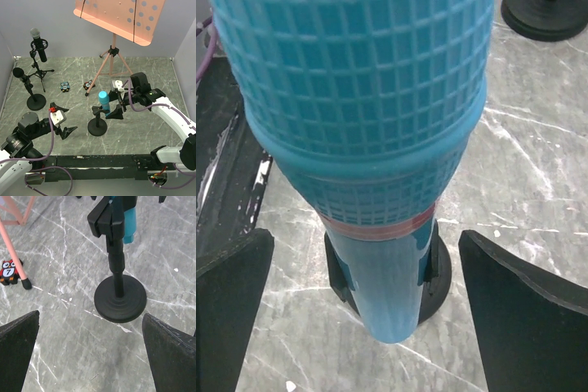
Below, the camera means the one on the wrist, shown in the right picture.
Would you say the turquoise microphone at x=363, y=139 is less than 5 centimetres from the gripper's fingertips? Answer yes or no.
no
